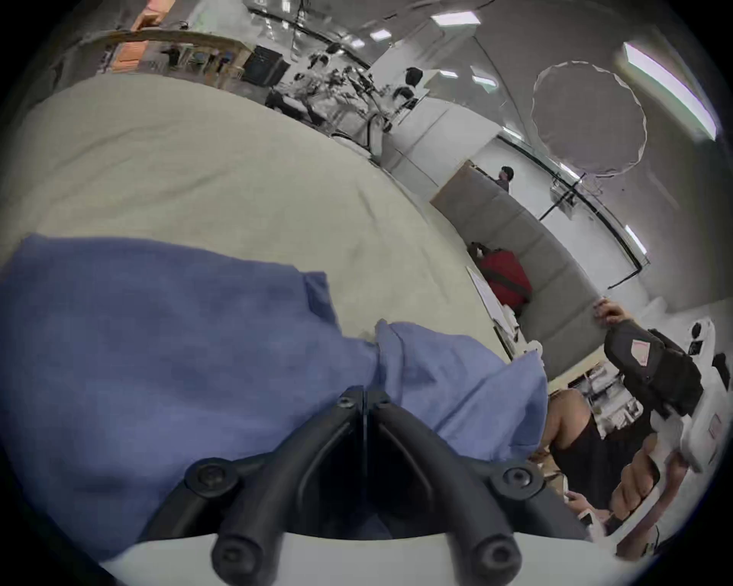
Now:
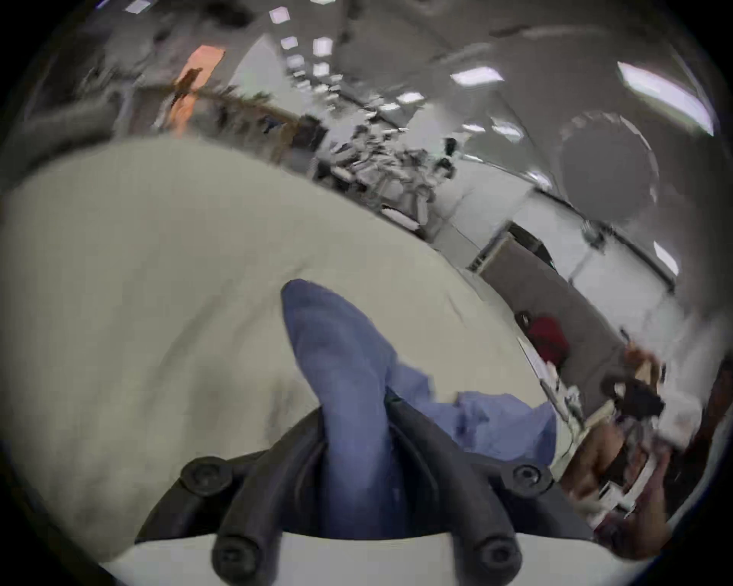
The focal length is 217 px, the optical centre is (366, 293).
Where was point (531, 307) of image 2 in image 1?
[487, 240]
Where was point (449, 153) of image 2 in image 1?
[411, 83]
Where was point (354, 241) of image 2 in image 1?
[234, 126]
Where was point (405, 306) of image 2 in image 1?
[257, 179]
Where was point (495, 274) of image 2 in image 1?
[447, 200]
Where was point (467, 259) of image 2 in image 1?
[424, 195]
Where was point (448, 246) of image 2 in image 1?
[404, 182]
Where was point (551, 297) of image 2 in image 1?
[512, 228]
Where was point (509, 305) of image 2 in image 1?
[460, 234]
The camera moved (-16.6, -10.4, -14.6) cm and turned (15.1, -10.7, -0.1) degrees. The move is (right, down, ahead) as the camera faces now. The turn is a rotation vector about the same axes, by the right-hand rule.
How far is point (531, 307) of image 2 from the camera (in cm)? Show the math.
Match in image 1: (487, 240)
Lens distortion: too large to triangulate
Estimated depth ≈ 94.6 cm
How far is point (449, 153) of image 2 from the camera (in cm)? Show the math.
Match in image 1: (411, 83)
Lens distortion: too large to triangulate
Estimated depth ≈ 217.5 cm
